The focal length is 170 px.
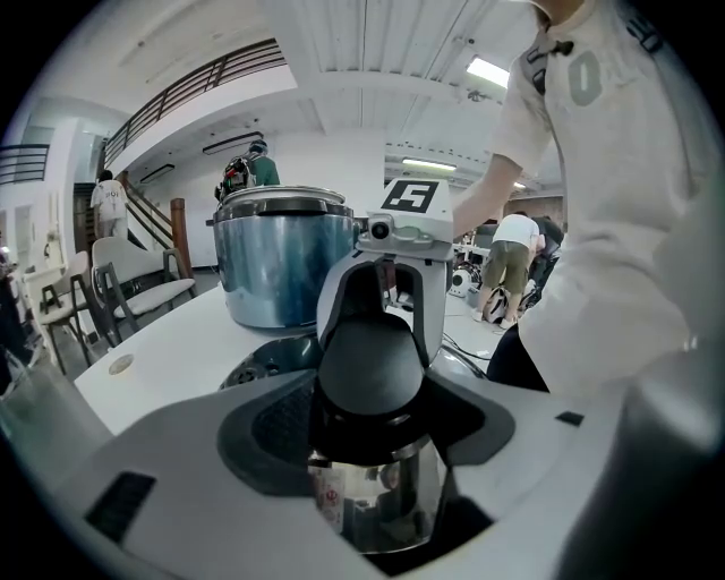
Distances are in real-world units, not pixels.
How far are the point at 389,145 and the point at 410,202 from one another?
421.3cm

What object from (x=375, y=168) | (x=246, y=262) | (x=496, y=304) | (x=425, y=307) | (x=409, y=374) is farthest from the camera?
(x=375, y=168)

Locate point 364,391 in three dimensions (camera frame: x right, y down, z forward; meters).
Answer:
(-0.001, 0.050, 0.076)

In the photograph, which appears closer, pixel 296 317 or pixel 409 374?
pixel 409 374

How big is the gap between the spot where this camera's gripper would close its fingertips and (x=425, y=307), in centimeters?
5.4

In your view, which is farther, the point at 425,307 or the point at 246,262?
the point at 246,262

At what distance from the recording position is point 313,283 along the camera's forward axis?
0.23 m

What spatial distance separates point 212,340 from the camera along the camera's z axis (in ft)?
0.71

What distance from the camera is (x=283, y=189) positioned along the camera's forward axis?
18.7 centimetres

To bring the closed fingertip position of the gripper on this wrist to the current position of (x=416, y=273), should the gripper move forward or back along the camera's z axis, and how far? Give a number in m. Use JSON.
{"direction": "forward", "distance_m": 0.036}

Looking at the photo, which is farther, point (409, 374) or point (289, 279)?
point (289, 279)

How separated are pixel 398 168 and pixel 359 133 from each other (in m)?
1.75

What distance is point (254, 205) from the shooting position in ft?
0.55

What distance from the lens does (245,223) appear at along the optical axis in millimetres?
175

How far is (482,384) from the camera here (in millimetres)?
60

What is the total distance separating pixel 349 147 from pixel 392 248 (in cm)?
336.0

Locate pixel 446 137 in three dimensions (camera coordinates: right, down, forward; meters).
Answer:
(1.557, -2.948, 2.492)

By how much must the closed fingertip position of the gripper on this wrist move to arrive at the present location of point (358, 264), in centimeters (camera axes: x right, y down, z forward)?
(-1.6, -7.7, 5.5)

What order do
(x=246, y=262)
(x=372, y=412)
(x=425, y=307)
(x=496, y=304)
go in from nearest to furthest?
(x=372, y=412) → (x=425, y=307) → (x=246, y=262) → (x=496, y=304)

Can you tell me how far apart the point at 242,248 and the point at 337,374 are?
193 mm

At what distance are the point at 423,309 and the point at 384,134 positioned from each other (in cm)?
362.7

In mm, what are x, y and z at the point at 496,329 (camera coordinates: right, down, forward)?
(1468, 453, 1637)

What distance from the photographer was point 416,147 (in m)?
3.07

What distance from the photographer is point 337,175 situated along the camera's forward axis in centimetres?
261.6

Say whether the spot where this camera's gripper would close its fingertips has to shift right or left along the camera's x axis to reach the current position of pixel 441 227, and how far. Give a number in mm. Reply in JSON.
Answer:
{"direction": "right", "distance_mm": 62}

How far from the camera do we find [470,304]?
86.46 inches

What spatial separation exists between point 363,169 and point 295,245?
10.360ft
